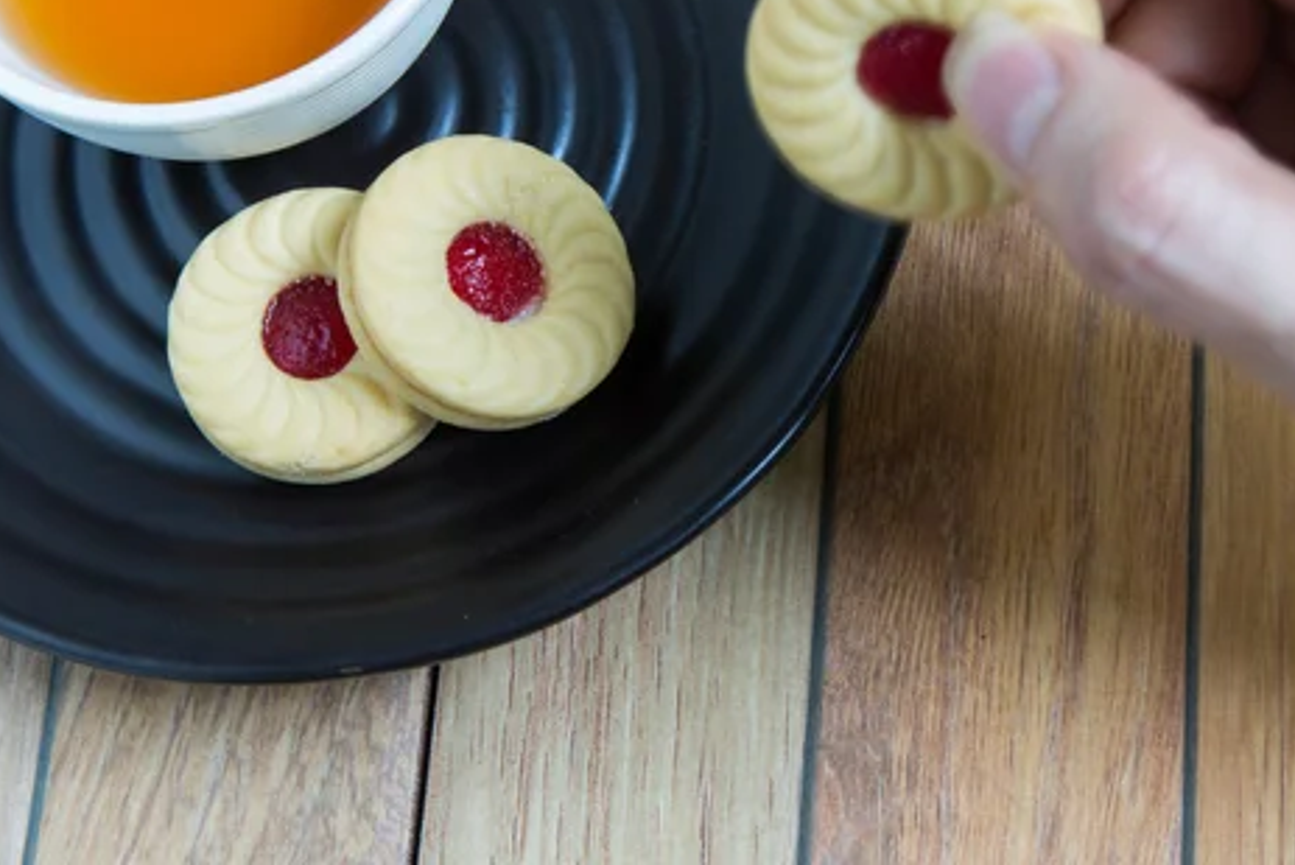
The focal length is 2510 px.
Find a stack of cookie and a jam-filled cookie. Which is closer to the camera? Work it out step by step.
Stack of cookie: at (398, 309), depth: about 35.8 cm
Jam-filled cookie: at (899, 40), depth: about 32.2 cm
Compare the depths: 32.2 < 35.8
Closer: jam-filled cookie
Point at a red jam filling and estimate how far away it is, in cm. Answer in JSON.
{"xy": [496, 272], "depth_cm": 37.4}
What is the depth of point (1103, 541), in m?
0.398
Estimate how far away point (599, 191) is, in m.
0.391
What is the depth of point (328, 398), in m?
0.373
